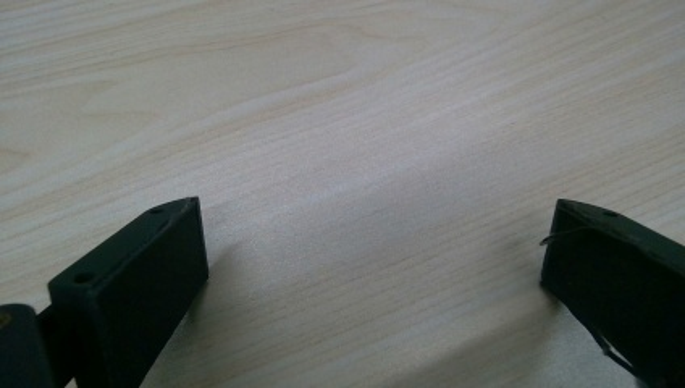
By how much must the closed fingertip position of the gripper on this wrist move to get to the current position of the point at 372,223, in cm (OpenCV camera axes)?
(0.1, 0.5, 2.2)

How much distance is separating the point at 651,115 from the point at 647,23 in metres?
0.060

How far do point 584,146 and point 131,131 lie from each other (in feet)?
0.636

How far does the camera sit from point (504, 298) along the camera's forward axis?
126 millimetres

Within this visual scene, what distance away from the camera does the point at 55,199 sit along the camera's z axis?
134 millimetres

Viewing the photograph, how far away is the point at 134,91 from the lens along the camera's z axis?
156 mm

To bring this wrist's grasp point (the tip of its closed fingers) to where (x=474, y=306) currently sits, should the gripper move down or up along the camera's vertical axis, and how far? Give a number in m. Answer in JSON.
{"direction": "down", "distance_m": 0.034}

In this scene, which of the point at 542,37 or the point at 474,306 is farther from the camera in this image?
the point at 542,37

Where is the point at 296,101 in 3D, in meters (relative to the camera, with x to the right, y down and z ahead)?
(-0.020, -0.041, 0.155)

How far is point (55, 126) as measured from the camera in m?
0.147

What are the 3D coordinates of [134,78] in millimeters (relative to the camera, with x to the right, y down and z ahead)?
(-94, -52, 159)

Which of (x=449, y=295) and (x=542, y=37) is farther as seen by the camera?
(x=542, y=37)

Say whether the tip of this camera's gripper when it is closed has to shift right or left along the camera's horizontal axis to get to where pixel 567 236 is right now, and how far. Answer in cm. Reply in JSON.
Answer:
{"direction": "right", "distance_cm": 4.9}

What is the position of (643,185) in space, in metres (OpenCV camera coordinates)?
(0.125, -0.003, 0.143)

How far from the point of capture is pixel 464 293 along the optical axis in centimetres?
12.6

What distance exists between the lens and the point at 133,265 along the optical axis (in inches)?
2.70

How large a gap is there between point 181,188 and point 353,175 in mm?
68

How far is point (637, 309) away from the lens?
75 millimetres

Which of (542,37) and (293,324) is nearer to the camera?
(293,324)

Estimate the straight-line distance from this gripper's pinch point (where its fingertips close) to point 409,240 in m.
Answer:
0.028

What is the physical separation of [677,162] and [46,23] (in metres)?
0.297

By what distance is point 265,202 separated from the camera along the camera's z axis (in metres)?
0.137

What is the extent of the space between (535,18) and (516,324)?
152 mm

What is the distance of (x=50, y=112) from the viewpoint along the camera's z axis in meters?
0.150

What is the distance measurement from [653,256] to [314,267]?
94mm
